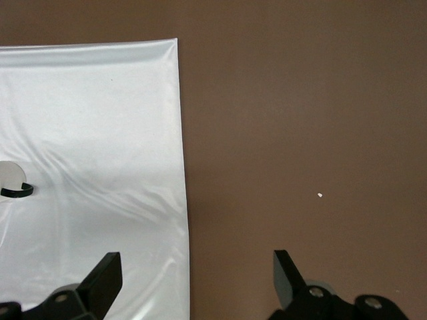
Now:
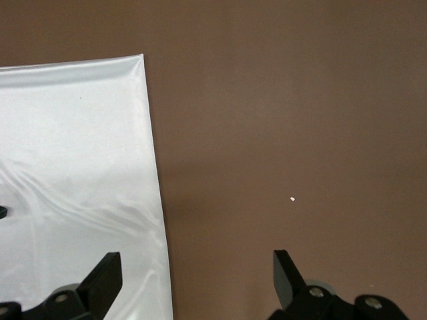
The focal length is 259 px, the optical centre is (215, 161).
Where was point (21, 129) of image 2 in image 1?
[51, 108]
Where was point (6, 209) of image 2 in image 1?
[32, 187]
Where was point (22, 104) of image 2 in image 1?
[54, 83]
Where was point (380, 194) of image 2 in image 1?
[413, 196]
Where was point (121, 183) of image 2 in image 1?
[146, 168]
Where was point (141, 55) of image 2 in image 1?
[175, 39]
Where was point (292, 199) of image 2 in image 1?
[320, 195]
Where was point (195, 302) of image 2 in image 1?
[213, 294]
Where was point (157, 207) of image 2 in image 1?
[181, 195]
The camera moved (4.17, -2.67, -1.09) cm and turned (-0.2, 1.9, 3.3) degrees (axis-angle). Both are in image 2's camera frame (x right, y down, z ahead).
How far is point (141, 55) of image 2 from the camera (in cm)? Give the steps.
Match in image 1: (175, 39)
Lens distortion: small
Corrected for the turn = (175, 39) rotated by (0.2, -1.9, -3.3) degrees = (159, 40)
Parallax in x = 159 - 141 = 18 px
Pixels from centre = 159 - 215 = -56 px
Depth = (focal length · move right - pixels from centre · move ahead) / parallax = (259 · 4.17 - (-56) · (-1.09)) / 18 = (1080.03 - 61.04) / 18 = 1018.99 / 18 = 56.6 cm
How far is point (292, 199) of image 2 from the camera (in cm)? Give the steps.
Match in image 1: (320, 195)
Lens distortion: small
Corrected for the turn = (320, 195) rotated by (0.2, -1.9, -3.3) degrees = (312, 188)
Parallax in x = 312 - 292 = 20 px
Pixels from centre = 312 - 215 = 97 px
Depth = (focal length · move right - pixels from centre · move ahead) / parallax = (259 · 4.17 - 97 · (-1.09)) / 20 = (1080.03 - (-105.73)) / 20 = 1185.76 / 20 = 59.3 cm
